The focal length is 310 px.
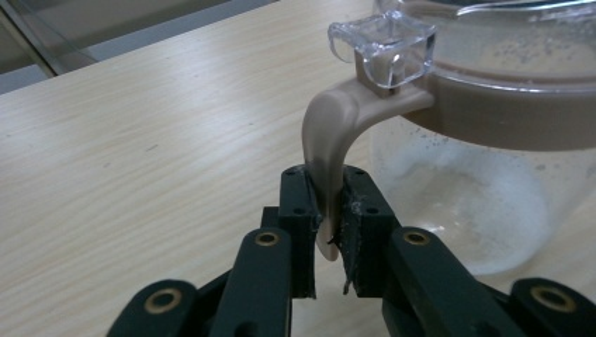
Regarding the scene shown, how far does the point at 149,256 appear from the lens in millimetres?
150

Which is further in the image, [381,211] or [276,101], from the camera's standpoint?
[276,101]

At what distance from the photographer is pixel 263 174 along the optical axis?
178 mm

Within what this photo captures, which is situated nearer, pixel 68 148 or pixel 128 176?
pixel 128 176

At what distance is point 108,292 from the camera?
14.0 centimetres

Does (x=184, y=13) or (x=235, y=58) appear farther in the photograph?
(x=184, y=13)

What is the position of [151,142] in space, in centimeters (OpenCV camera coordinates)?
(-10.2, -1.8, 21.2)

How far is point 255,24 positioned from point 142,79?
0.441 feet

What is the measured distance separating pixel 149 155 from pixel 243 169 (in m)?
0.07

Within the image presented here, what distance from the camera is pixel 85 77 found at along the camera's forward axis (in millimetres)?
297

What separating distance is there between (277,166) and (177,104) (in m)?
0.11

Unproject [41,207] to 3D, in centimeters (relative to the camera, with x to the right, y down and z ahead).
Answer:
(-15.4, 2.4, 18.3)

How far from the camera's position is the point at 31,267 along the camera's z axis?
15.4 cm

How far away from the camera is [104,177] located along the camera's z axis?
19.3cm

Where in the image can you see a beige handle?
[326,150]

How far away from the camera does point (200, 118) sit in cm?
22.4

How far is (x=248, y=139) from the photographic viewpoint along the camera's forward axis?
20.1cm

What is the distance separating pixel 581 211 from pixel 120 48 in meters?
1.54
